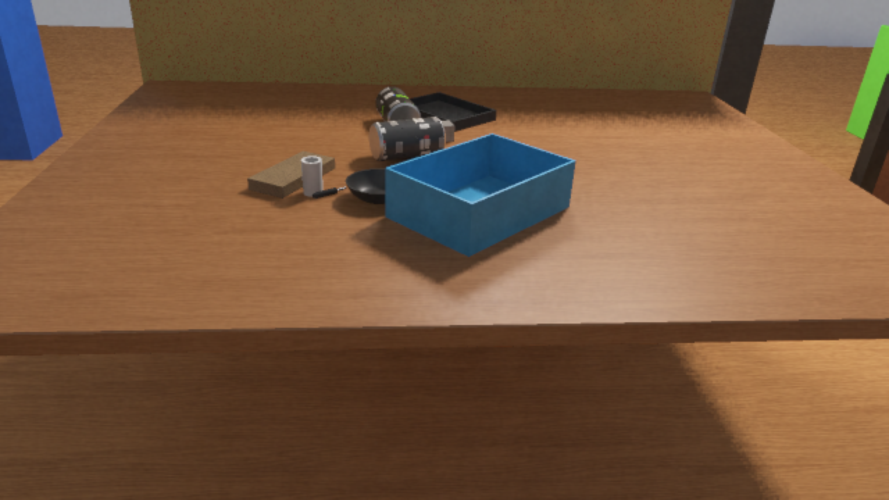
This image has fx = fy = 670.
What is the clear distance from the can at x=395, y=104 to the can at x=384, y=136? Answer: ~62 mm
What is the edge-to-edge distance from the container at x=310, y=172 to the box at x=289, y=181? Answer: ~11 mm
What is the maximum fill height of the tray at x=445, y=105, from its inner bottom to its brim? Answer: ~18 mm
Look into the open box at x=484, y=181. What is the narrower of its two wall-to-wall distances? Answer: ~154 mm
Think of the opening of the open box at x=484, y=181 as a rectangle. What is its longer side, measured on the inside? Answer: ~227 mm
